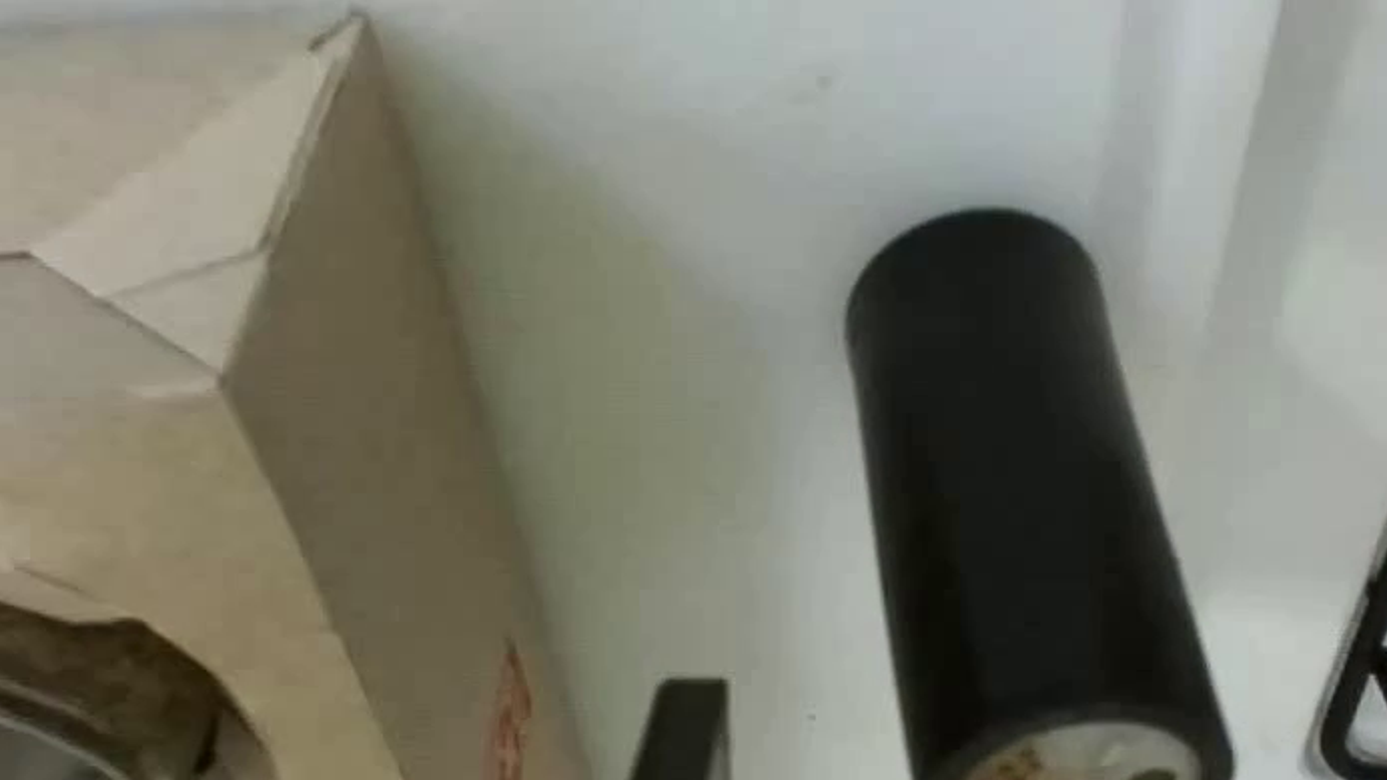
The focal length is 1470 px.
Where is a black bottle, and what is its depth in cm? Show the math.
Pixel: (1023, 532)
Endpoints: (881, 570), (1163, 519)
Apparent size = √((1163 − 881)² + (570 − 519)²) = 287 px
Actual size ≈ 3.6 cm
Distance = focal length × actual size / apparent size = 1470 × 3.6 / 287 = 18.4 cm
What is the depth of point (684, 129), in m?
0.204
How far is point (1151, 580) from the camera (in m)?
0.178
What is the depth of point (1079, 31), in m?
0.196
